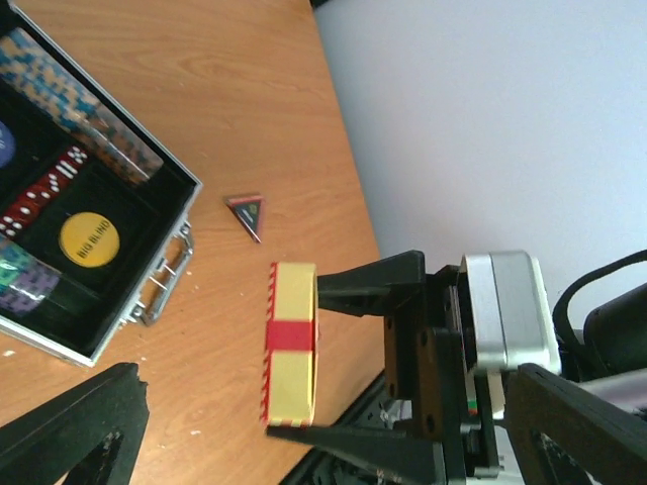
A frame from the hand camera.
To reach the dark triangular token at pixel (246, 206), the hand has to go left.
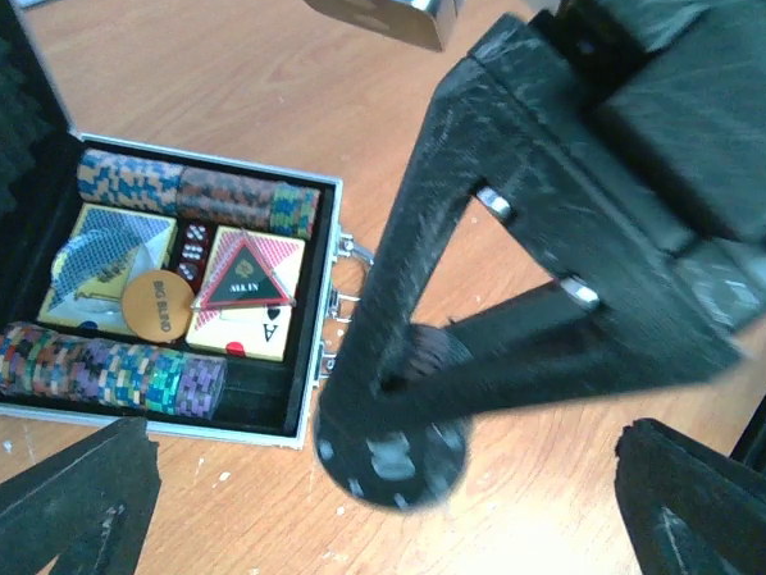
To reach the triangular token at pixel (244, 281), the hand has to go left.
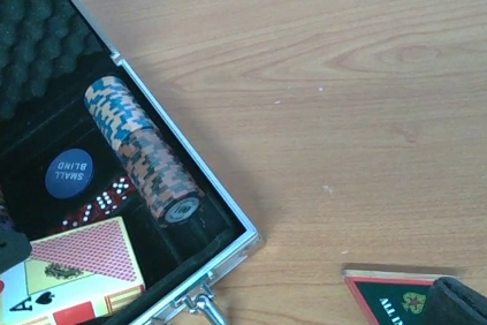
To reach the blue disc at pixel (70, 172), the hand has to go left.
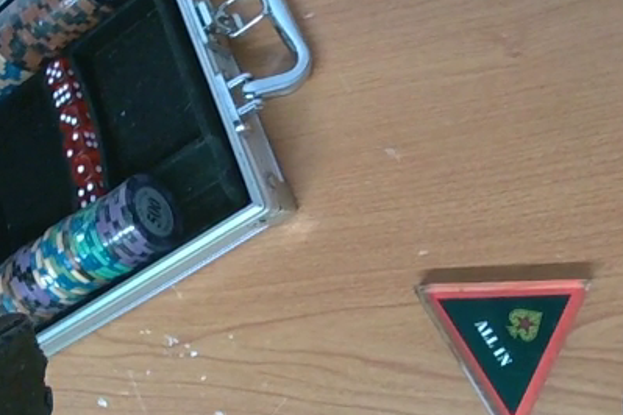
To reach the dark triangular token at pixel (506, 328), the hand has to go right.
